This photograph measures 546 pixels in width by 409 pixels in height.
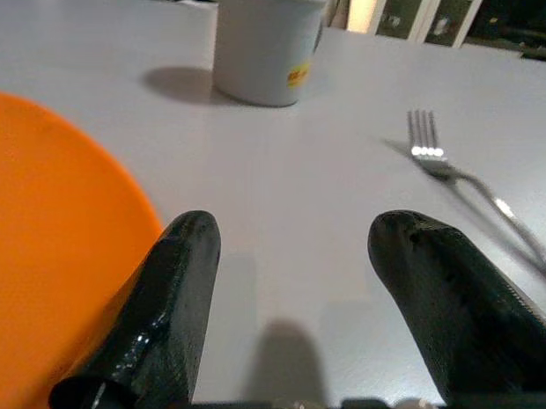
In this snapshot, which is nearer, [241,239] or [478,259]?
[478,259]

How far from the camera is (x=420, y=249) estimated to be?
79 mm

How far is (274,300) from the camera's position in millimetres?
129

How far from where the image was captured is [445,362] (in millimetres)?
72

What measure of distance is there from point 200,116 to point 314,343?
0.164 metres

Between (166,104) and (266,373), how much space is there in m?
0.188

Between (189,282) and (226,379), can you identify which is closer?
(189,282)

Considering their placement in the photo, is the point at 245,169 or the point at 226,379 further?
the point at 245,169

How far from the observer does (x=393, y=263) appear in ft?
0.311

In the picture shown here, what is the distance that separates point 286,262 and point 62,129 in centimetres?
12.9

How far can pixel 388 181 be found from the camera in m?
0.204

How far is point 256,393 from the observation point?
0.103 meters

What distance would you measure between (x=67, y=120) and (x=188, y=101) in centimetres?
8.0

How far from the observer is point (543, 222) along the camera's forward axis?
7.82 inches

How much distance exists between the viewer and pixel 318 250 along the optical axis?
0.151m

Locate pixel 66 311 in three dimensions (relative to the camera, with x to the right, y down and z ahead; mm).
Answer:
(-61, 32, 105)

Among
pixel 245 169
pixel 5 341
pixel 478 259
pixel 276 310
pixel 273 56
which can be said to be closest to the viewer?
pixel 478 259

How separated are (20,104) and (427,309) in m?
0.212

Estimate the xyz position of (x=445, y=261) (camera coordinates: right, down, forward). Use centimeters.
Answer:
(3.4, 1.1, 7.1)

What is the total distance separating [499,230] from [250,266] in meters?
0.136

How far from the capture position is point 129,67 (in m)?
0.274

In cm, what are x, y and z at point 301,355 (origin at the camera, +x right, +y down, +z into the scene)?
(0.9, 4.9, 11.4)

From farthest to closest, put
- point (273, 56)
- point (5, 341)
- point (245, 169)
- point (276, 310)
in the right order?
point (273, 56) > point (245, 169) > point (276, 310) > point (5, 341)
